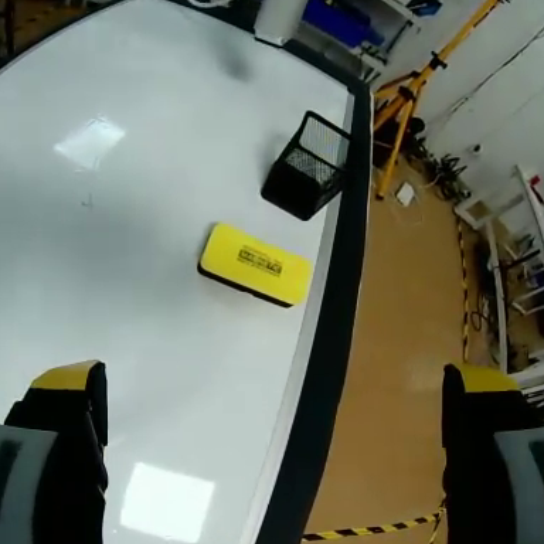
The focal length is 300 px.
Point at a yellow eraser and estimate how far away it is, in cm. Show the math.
Position in the image: (237, 259)
Edge pixels: (205, 245), (307, 288)
Apparent span = √((307 - 205)² + (288 - 245)²) = 111 px
Physical span ≈ 11.1 cm
Distance from the camera = focal length · physical span / apparent span = 300 · 11.1 / 111 = 30.0 cm
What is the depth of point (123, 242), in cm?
26.6
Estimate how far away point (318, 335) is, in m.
0.318
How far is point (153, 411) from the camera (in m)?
0.210
